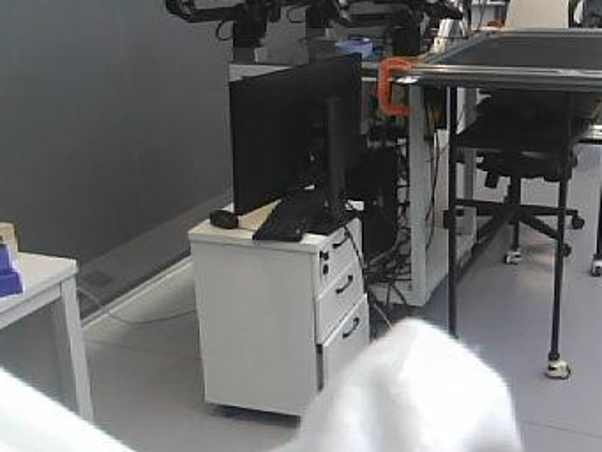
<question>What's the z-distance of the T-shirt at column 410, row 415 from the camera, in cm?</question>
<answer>9.7 cm</answer>
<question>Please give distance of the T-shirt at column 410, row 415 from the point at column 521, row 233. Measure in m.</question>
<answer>3.992 m</answer>
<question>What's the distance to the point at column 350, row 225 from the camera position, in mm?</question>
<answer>2646 mm</answer>
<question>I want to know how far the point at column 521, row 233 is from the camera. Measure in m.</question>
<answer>3.960 m</answer>
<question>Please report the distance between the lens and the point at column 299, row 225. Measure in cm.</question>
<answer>248.8 cm</answer>
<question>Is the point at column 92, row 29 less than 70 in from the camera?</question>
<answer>no</answer>
